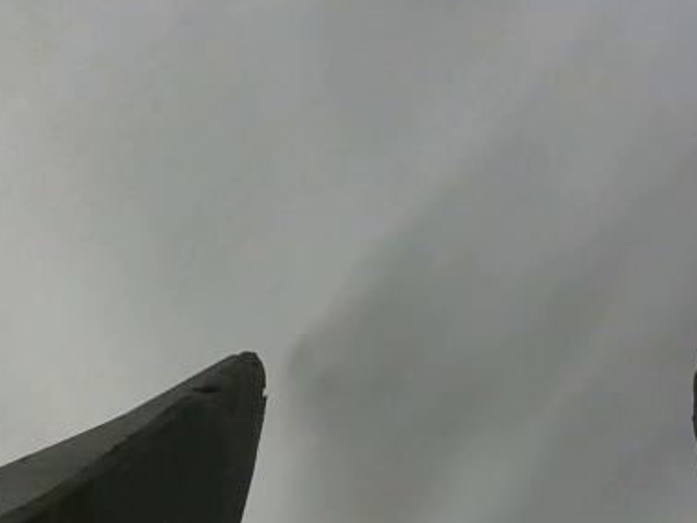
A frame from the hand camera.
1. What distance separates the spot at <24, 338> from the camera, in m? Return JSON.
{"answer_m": 0.180}
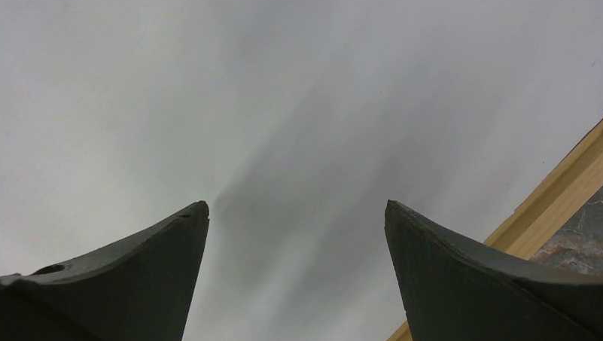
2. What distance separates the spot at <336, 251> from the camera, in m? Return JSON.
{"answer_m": 0.182}
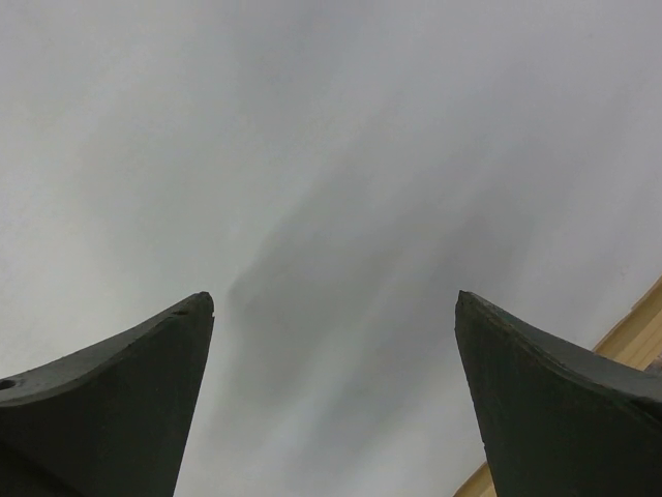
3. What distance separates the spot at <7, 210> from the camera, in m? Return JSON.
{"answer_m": 0.161}
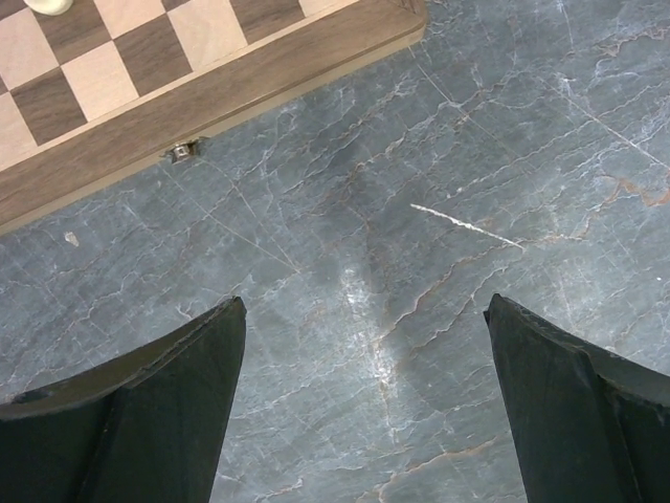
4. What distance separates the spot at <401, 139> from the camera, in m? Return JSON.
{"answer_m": 0.245}
